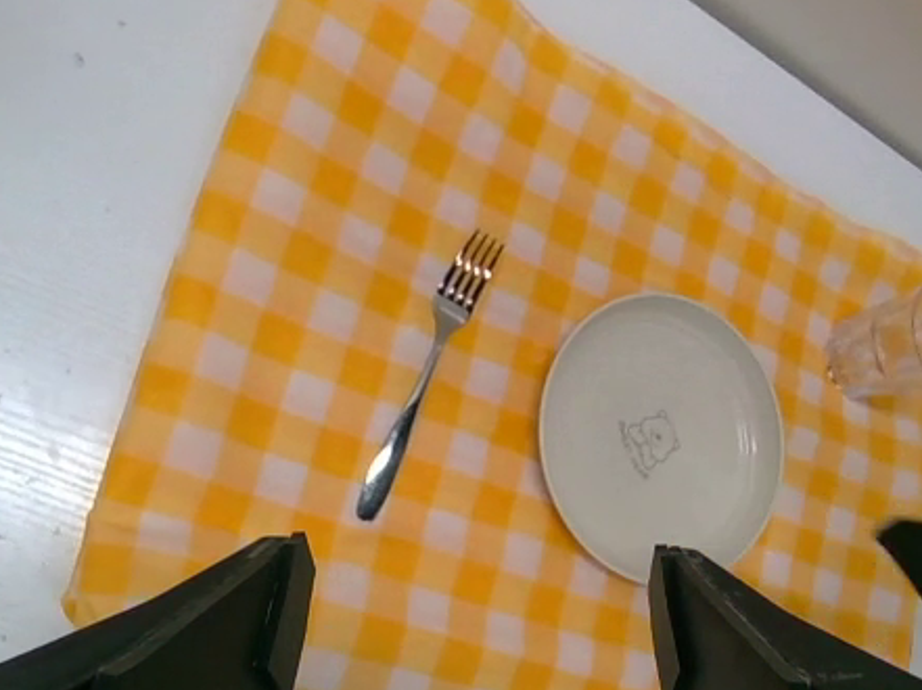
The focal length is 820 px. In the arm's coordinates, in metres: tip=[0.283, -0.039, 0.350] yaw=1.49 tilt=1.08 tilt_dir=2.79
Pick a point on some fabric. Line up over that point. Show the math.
Fabric: pixel (412, 116)
Where the gripper would land: (223, 573)
Gap right in the picture: about 0.093 m
Gap up in the picture: about 0.282 m
Picture right, in the arm's axes = (cos(yaw), sin(yaw)) = (cos(1.49), sin(1.49)) = (0.081, 0.997)
Picture up, in the arm's axes = (-sin(yaw), cos(yaw)) = (-0.997, 0.081)
Move = gap right * picture right + gap up * picture up = 0.093 * (0.081, 0.997) + 0.282 * (-0.997, 0.081) = (-0.274, 0.116) m
New position = tip + move = (0.283, -0.039) + (-0.274, 0.116) = (0.009, 0.077) m
Length of the move = sqrt((-0.274)^2 + 0.116^2) = 0.298 m
Lined up before moving (within 0.02 m)? 0.298 >= 0.02, so no
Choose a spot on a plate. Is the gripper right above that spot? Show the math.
Plate: pixel (659, 404)
Where the gripper would land: (223, 573)
Gap right in the picture: about 0.281 m
Gap up in the picture: about 0.121 m
Picture right, in the arm's axes = (cos(yaw), sin(yaw)) = (cos(1.49), sin(1.49)) = (0.081, 0.997)
Picture up, in the arm's axes = (-sin(yaw), cos(yaw)) = (-0.997, 0.081)
Move = gap right * picture right + gap up * picture up = 0.281 * (0.081, 0.997) + 0.121 * (-0.997, 0.081) = (-0.098, 0.290) m
New position = tip + move = (0.283, -0.039) + (-0.098, 0.290) = (0.185, 0.251) m
Length of the move = sqrt((-0.098)^2 + 0.290^2) = 0.306 m
Lined up (within 0.02 m)? 0.306 >= 0.02, so no
